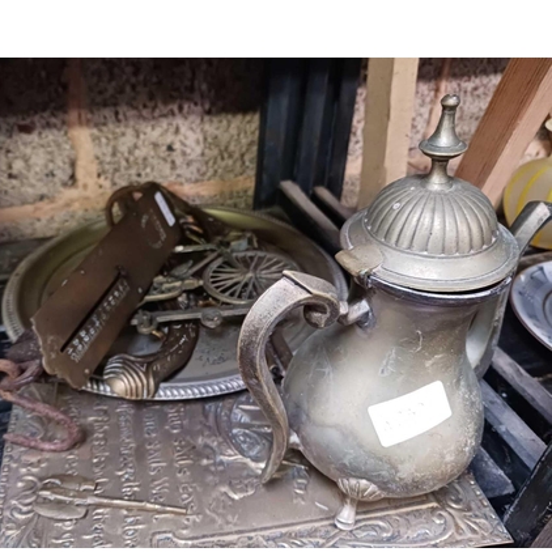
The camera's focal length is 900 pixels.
**Question:** the curved pot handle near (259, 338) how wide
Measure in m. Number only.
**Answer:** 0.048

**Question:** Judging by the image, how wide do you think the pewter teapot lid is? Measure in m. Number only.
**Answer:** 0.077

**Question:** Before I do anything, I need to know how wide the pot finial knob is. Measure in m. Number only.
**Answer:** 0.022

**Question:** I'd like the real length of the pot finial knob, please. Measure in m. Number only.
**Answer:** 0.045

